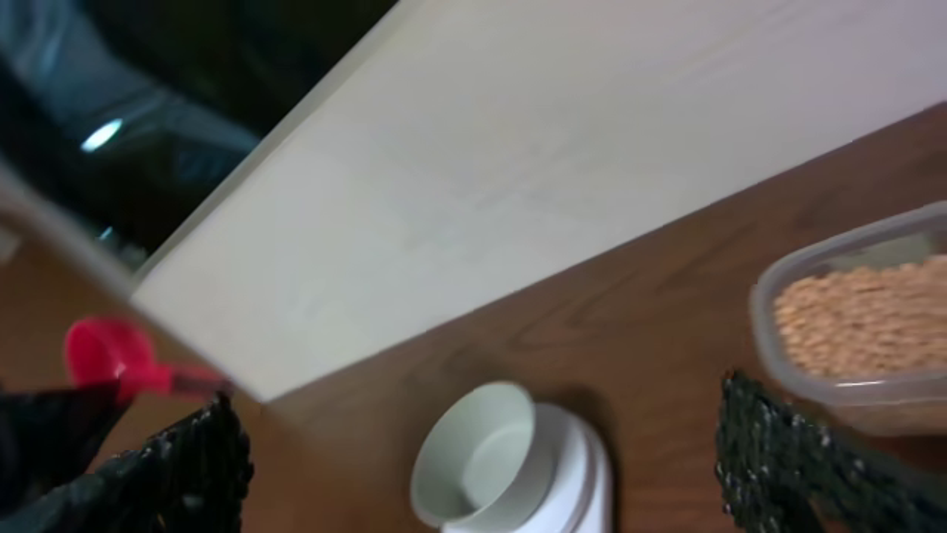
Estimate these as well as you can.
How far are the fingers' ends from the red scoop @ (110, 353)?
(A) 13.4 in (B) 23.7 in
Answer: A
How far does the arm still need to advance before the fingertips are even with the scale @ (580, 489)?
(A) 4.5 in (B) 6.8 in (C) 2.9 in (D) 1.9 in
Answer: B
How far across, left or right, is the scale @ (580, 489) from the jaws?
(A) right 3.1 in (B) left 3.1 in
Answer: A
